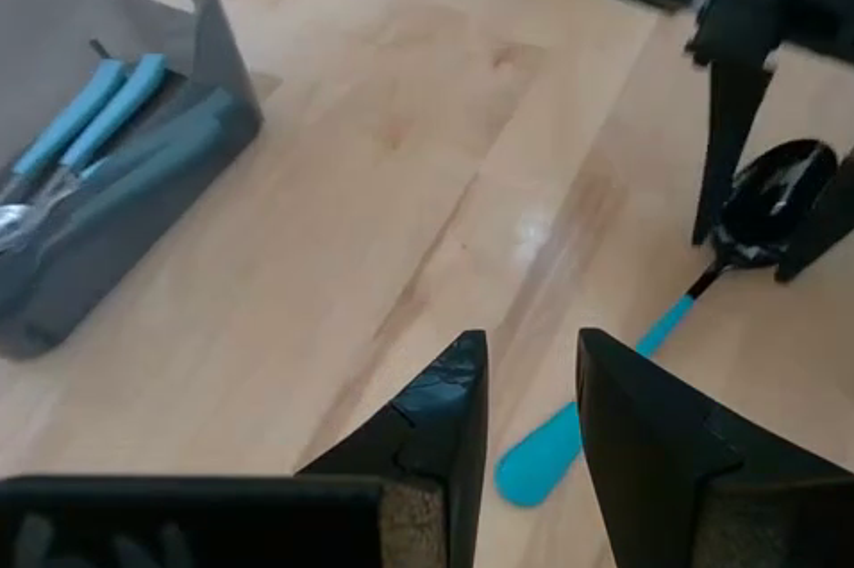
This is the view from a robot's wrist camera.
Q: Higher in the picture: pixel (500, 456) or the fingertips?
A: the fingertips
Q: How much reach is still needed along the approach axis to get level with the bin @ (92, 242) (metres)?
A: 0.175 metres
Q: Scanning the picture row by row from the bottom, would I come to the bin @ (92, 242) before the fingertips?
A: no
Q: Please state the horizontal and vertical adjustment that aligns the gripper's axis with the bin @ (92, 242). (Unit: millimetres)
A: left 199 millimetres / down 35 millimetres
